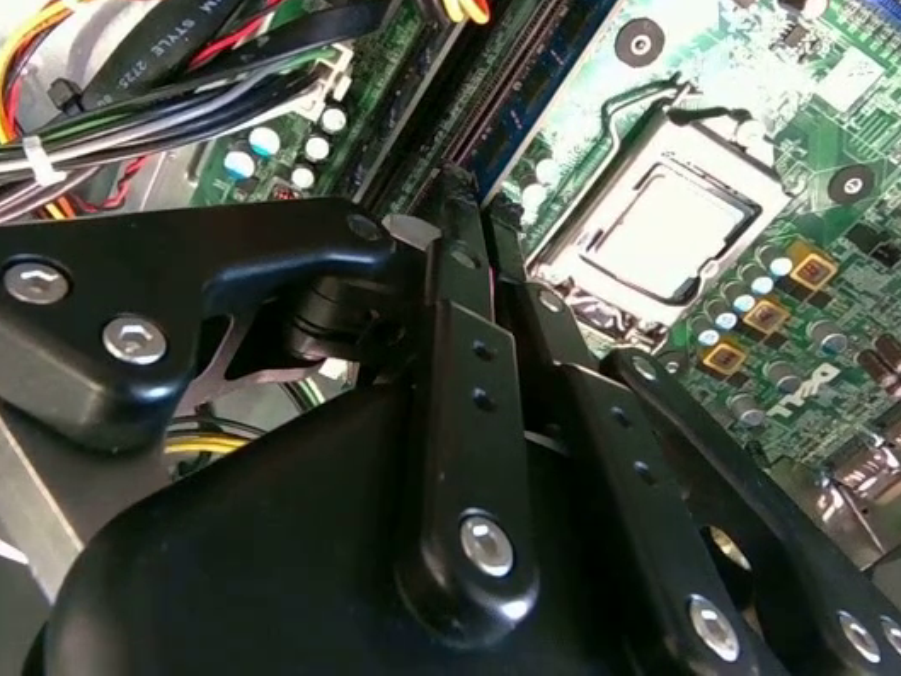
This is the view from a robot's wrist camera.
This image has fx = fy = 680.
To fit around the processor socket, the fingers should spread 6 cm.
